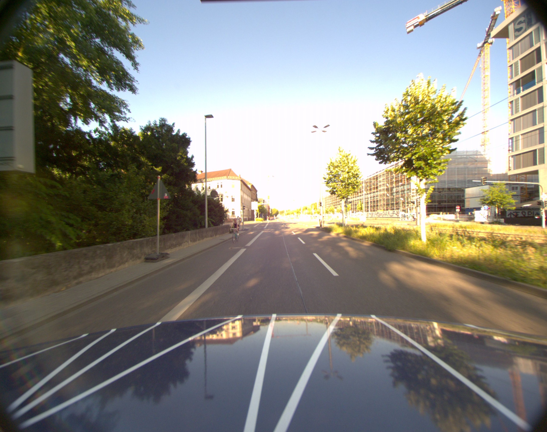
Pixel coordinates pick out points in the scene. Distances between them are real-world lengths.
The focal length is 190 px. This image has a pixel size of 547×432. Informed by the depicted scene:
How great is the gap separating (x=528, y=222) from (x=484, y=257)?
34553 millimetres

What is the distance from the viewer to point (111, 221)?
6.56 m

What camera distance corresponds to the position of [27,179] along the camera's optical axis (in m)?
3.51

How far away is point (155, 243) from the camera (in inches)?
280

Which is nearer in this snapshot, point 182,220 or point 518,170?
point 182,220

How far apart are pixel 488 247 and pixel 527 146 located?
4181cm

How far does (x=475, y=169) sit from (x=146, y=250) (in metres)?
88.1

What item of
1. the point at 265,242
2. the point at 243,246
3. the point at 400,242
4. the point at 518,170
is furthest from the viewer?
the point at 518,170

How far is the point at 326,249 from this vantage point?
9431 millimetres

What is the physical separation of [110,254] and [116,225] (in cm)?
203

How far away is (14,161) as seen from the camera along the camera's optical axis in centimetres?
329

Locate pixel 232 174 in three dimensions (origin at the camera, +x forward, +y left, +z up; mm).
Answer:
(55035, 12053, 12350)

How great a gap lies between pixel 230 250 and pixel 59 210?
244 inches

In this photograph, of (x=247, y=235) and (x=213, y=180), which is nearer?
(x=247, y=235)

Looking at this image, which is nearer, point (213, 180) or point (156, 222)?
point (156, 222)

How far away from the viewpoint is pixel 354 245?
10341 mm

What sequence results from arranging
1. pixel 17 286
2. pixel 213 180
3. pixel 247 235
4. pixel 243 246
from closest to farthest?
pixel 17 286, pixel 243 246, pixel 247 235, pixel 213 180

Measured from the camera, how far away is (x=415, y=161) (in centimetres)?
753

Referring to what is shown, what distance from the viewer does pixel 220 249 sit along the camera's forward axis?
34.5ft

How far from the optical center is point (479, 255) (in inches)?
235

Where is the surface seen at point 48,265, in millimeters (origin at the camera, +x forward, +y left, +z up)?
(3828, 4506, -949)

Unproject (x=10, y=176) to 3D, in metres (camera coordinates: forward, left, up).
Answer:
(3.24, 4.46, 0.70)

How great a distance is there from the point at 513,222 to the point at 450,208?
5243cm
